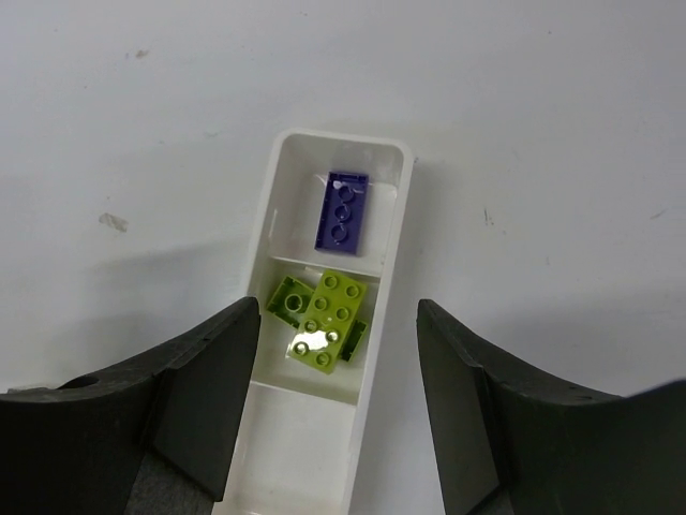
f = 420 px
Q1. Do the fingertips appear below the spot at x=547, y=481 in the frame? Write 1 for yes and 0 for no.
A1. 0.

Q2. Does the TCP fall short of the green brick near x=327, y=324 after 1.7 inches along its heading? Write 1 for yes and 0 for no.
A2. 1

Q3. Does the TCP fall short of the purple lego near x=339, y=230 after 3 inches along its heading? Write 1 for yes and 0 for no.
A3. 1

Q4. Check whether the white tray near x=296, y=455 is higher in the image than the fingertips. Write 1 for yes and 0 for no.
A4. 0.

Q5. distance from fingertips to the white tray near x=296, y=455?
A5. 206 millimetres from the fingertips.

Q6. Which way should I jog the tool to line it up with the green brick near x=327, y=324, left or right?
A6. My answer: left.

